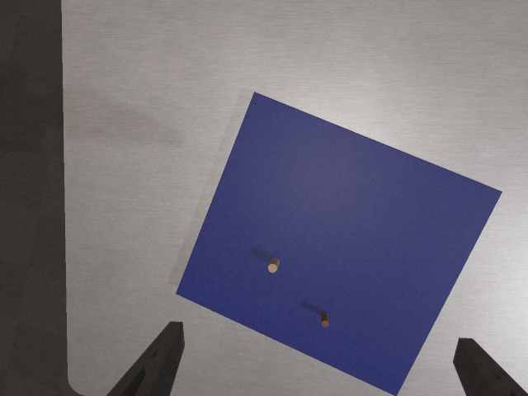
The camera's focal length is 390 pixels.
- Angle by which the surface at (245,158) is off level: 0 deg
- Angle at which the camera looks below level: 79 deg
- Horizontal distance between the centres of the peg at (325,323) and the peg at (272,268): 2 inches
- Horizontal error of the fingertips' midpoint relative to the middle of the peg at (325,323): 2 inches
